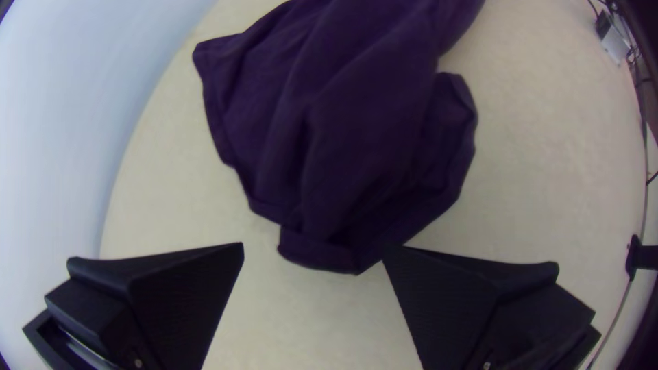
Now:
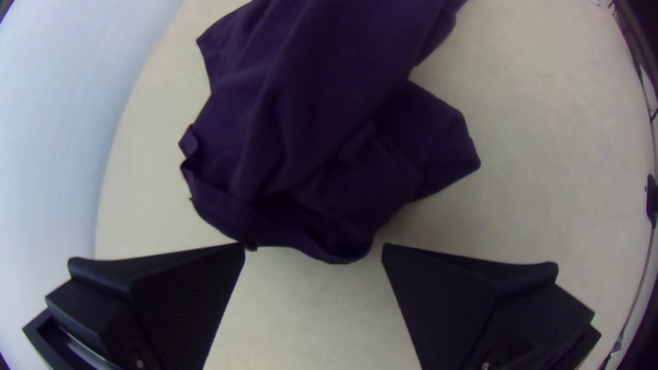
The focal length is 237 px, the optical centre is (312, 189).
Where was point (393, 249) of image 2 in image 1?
on the gripper
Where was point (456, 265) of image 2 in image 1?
on the gripper
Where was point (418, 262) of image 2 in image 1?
on the gripper
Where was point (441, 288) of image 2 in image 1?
on the gripper
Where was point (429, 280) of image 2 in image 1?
on the gripper
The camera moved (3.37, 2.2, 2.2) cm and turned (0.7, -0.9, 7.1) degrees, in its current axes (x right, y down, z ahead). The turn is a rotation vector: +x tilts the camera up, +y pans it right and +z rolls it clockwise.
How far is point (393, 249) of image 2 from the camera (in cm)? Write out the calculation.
In image 1: it moves with the camera, so can't triangulate
Estimated depth ≈ 9.8 cm
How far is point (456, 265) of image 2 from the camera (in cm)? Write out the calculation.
In image 1: it moves with the camera, so can't triangulate
Estimated depth ≈ 5.7 cm
